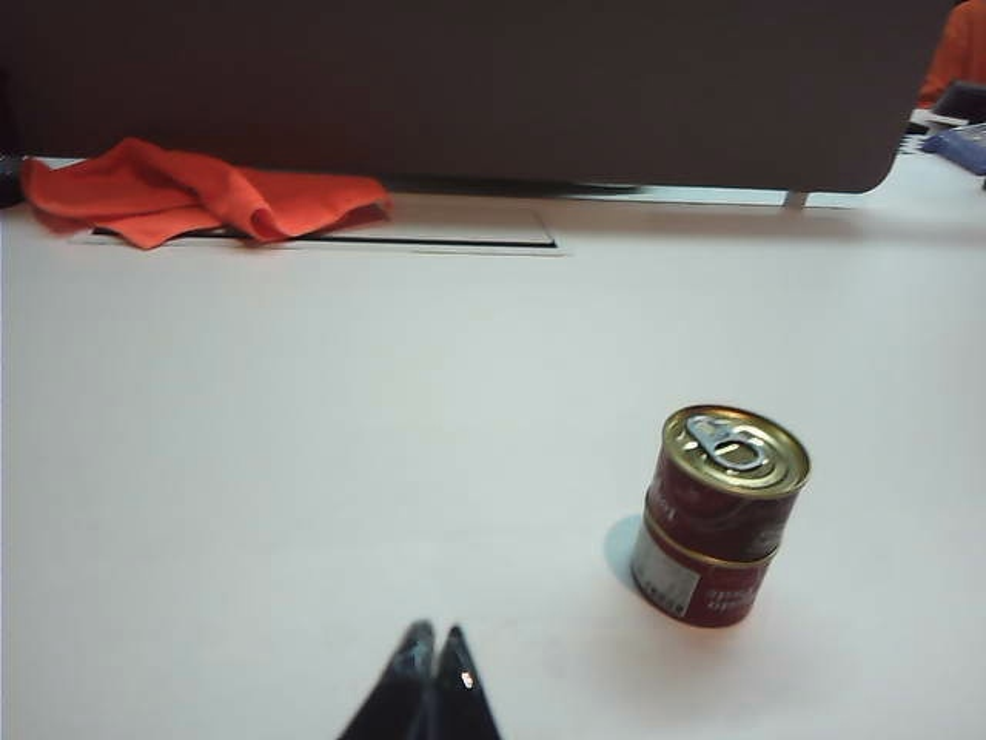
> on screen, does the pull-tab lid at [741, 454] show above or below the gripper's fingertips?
above
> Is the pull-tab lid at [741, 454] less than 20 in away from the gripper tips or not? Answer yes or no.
yes
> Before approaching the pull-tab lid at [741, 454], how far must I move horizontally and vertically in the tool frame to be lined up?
right by 3.6 in; down by 2.7 in
